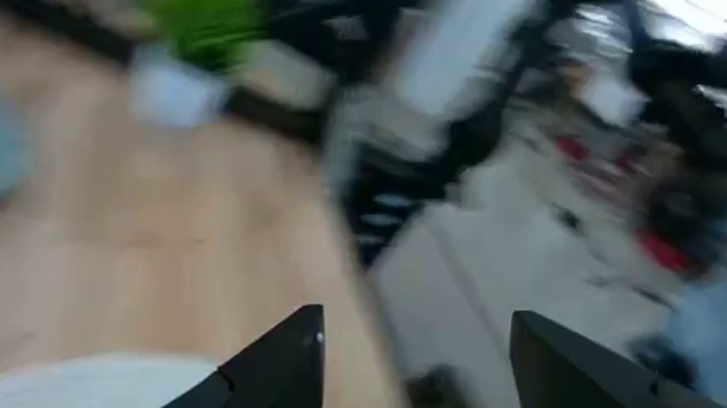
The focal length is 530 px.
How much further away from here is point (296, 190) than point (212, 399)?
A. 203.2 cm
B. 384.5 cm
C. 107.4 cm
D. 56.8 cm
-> D.
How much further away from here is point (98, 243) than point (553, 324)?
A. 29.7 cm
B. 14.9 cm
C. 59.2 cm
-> A.
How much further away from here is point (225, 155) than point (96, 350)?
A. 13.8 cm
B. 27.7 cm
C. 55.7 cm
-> B.
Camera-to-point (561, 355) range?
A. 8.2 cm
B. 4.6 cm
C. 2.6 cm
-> A.
